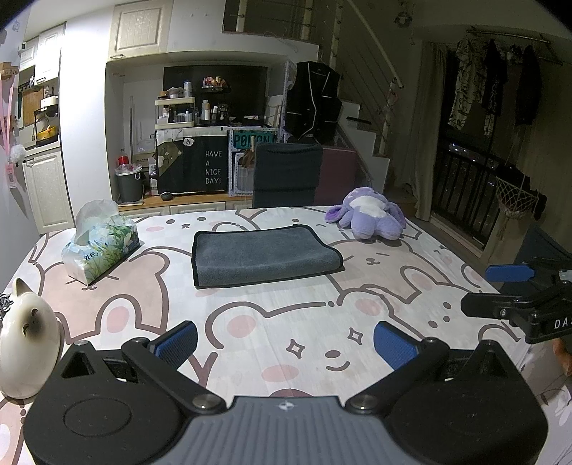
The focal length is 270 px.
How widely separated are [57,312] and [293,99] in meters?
2.081

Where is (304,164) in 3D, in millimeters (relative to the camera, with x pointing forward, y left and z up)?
(1425, -99, 370)

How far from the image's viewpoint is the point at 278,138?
2.168 m

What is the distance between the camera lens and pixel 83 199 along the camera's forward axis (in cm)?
179.0

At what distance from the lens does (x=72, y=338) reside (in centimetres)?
30.4

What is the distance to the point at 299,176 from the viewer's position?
4.739ft

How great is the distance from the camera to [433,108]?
2.573m

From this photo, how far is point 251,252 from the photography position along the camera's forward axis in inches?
22.12

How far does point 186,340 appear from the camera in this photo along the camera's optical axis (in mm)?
110

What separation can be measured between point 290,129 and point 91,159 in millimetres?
1655

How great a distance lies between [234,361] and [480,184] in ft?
9.852

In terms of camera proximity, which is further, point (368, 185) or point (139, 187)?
point (368, 185)

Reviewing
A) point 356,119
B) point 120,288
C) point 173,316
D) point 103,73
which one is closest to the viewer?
point 173,316

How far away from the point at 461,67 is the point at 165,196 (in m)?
2.747

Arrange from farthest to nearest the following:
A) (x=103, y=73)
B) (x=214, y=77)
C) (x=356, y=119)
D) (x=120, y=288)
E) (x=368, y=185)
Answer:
(x=368, y=185), (x=356, y=119), (x=214, y=77), (x=103, y=73), (x=120, y=288)

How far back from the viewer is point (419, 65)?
245.5 centimetres

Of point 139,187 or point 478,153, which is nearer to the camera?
point 139,187

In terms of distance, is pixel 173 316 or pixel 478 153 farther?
pixel 478 153

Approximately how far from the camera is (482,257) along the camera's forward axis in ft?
7.175

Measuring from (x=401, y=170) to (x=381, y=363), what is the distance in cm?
319.1

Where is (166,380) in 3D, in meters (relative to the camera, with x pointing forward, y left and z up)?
(0.063, 0.035, -0.042)

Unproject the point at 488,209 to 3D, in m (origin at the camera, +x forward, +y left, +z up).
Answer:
(2.222, -2.115, 0.311)

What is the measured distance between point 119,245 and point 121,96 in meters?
2.158
